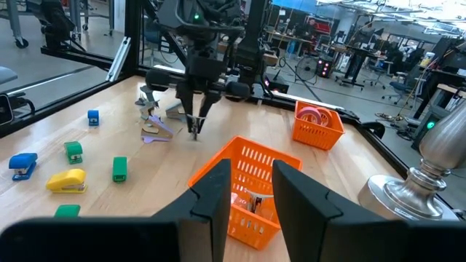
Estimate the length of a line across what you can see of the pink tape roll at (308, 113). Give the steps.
True size: about 5.6 cm
Edge pixels: (299, 111), (321, 117)
Apparent size = sqrt((321 - 299)^2 + (117 - 111)^2) = 23 px
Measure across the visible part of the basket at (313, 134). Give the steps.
True size: about 10.4 cm
Edge pixels: (295, 120), (342, 134)
Apparent size = sqrt((342 - 295)^2 + (134 - 120)^2) = 49 px
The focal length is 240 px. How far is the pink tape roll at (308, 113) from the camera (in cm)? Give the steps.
Distance from the camera = focal length * true size / apparent size = 240 * 5.6 / 23 = 58.4 cm
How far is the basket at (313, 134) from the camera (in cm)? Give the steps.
Distance from the camera = focal length * true size / apparent size = 240 * 10.4 / 49 = 50.9 cm
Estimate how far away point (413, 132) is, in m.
3.47
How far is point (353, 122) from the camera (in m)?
0.74
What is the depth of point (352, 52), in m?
3.83
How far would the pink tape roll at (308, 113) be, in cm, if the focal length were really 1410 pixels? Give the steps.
Distance from the camera = focal length * true size / apparent size = 1410 * 5.6 / 23 = 343.3 cm
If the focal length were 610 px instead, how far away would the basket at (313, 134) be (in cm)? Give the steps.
Distance from the camera = focal length * true size / apparent size = 610 * 10.4 / 49 = 129.5 cm
